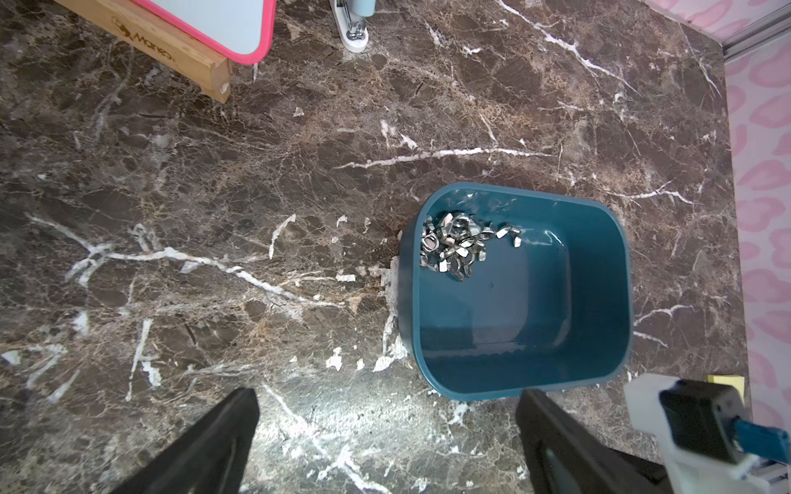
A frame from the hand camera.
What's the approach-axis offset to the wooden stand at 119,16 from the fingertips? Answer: approx. 5.9 inches
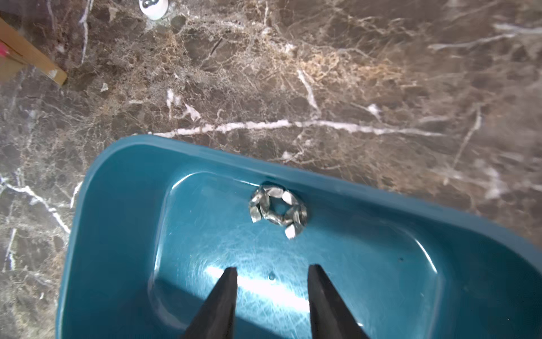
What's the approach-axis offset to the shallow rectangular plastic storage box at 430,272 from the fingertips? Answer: approx. 0.9 inches
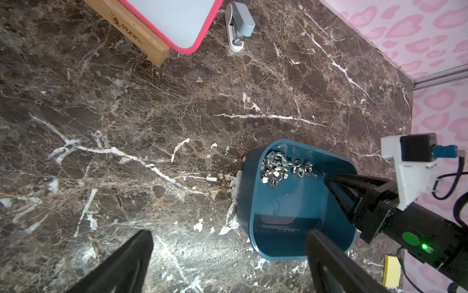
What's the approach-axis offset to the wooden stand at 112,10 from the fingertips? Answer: approx. 5.8 inches
